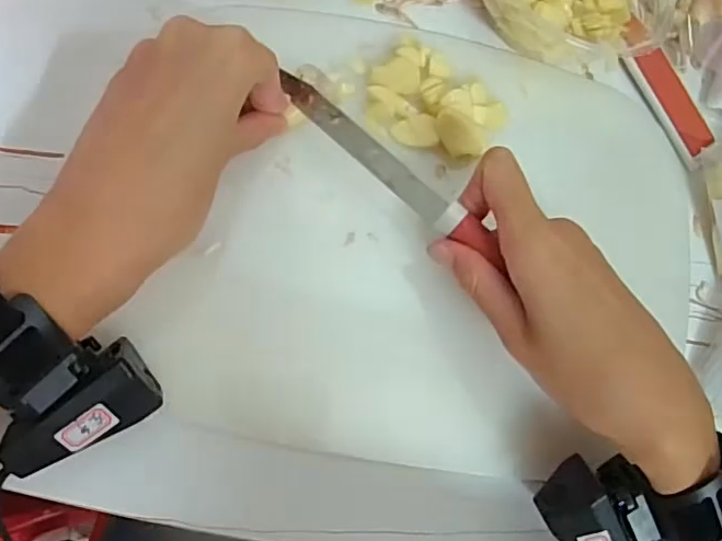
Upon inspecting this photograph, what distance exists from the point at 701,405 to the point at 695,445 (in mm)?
19

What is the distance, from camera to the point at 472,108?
0.320 metres

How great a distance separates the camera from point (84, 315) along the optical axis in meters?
0.215

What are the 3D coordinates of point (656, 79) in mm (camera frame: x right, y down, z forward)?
(172, -113, 350)

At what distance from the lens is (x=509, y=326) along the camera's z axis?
26.4cm

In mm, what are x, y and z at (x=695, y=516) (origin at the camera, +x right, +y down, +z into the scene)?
(141, 92, 238)

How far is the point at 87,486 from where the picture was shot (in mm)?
264

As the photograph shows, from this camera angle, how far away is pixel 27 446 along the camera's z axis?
236 mm

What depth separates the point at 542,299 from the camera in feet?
0.818

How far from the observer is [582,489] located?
0.268 m

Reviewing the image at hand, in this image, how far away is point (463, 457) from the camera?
304 millimetres

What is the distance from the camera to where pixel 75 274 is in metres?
0.209

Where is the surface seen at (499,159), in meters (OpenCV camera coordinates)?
(0.057, -0.045, 0.266)
